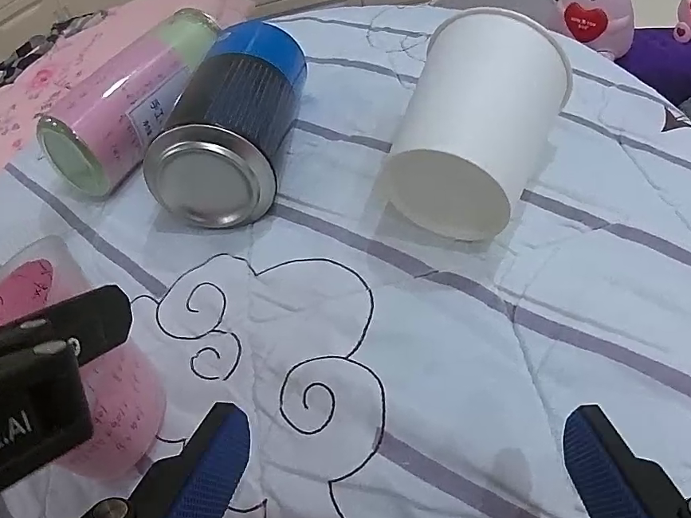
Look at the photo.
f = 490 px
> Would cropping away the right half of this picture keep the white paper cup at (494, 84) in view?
No
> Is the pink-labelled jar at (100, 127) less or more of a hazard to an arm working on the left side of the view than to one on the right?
More
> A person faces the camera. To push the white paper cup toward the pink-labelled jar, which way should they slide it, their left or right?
Right
